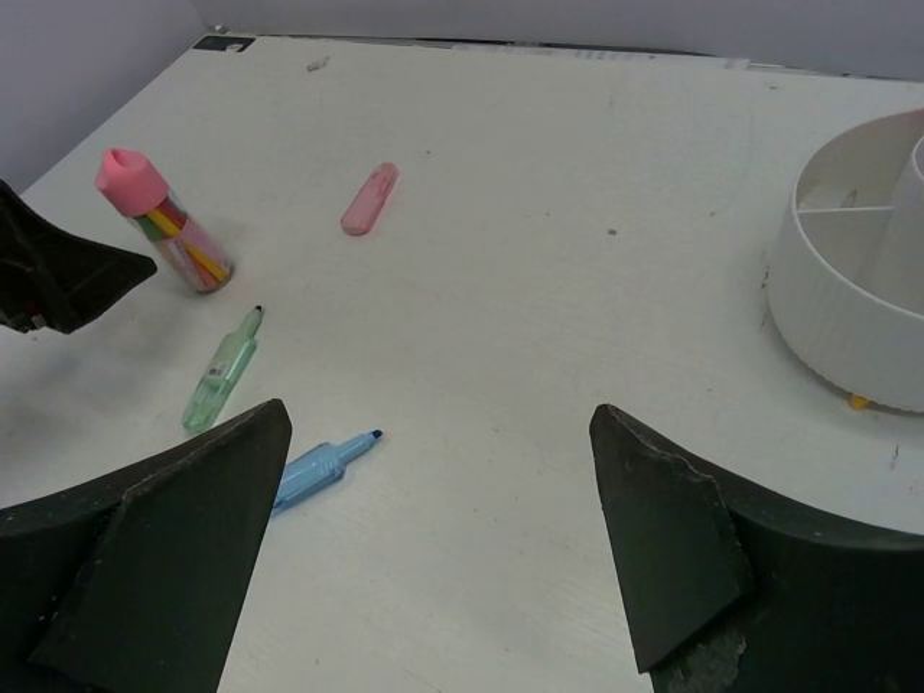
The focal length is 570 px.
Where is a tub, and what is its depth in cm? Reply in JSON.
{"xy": [852, 289], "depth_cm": 25.7}
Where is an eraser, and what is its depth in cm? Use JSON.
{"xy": [370, 198], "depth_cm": 50.3}
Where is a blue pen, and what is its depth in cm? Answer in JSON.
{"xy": [321, 465], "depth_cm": 36.3}
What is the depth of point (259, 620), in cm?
32.9
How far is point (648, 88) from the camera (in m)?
0.513
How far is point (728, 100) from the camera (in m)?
0.481
